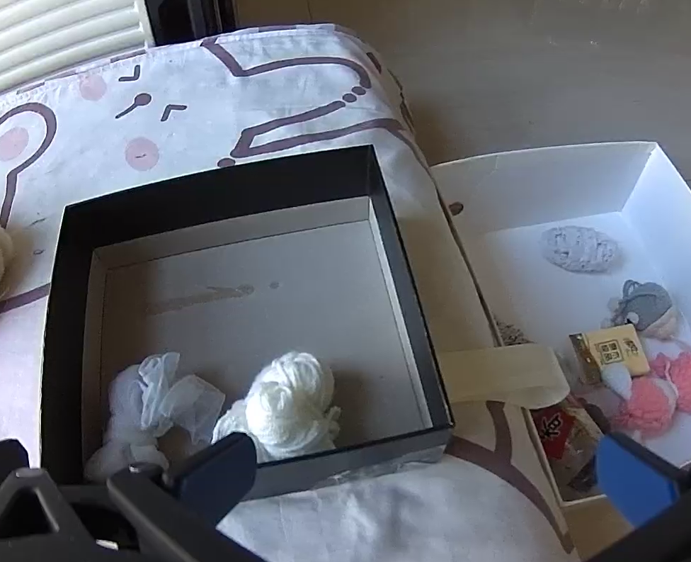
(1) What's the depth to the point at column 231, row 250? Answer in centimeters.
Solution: 34.7
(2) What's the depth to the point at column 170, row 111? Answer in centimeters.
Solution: 44.1
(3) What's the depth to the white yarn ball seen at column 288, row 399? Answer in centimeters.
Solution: 23.7
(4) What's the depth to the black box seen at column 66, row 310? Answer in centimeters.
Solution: 27.1
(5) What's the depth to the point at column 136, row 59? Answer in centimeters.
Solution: 47.5
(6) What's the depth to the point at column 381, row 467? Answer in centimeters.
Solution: 24.8
